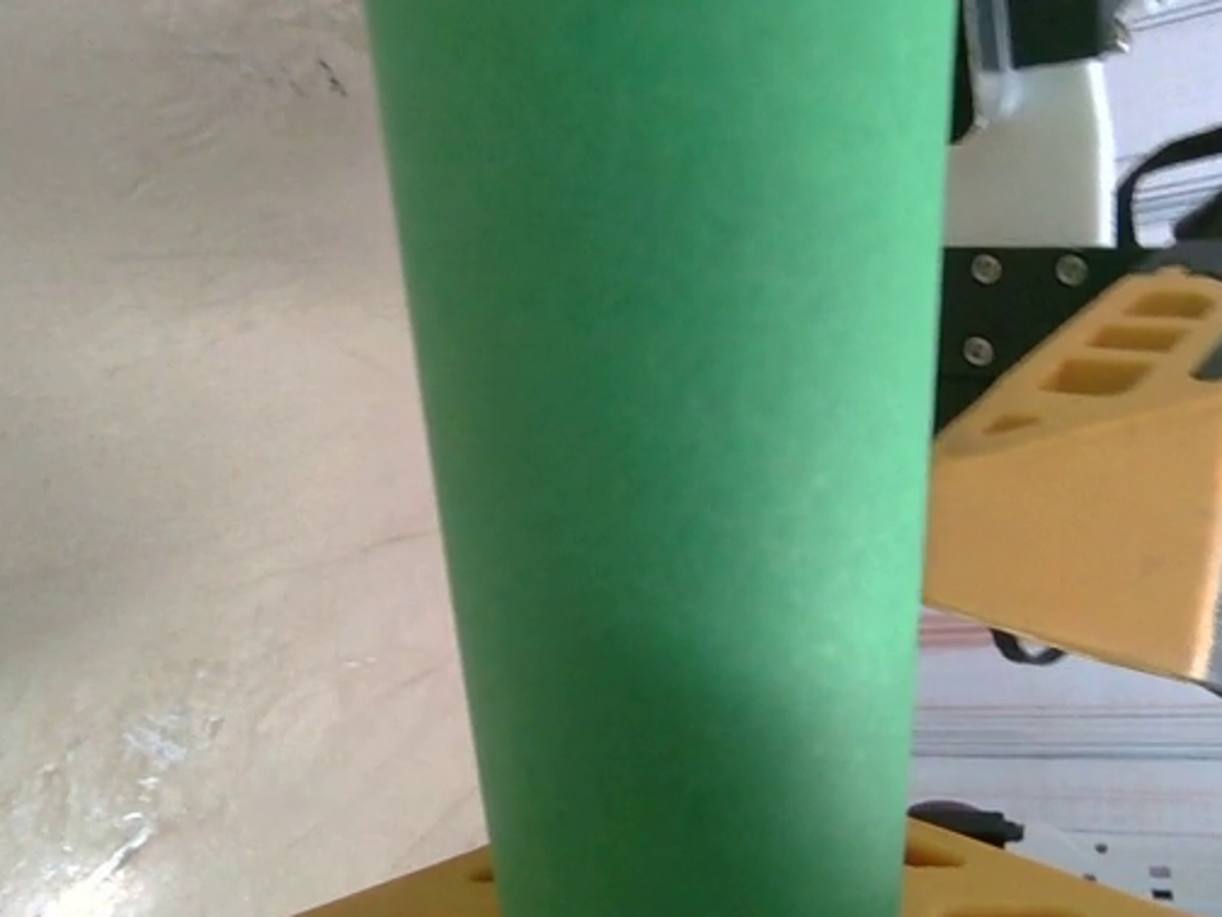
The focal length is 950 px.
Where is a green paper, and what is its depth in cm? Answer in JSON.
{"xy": [665, 141], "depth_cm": 3.9}
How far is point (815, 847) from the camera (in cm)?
5.0
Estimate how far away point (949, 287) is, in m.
0.172
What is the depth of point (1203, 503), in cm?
10.0
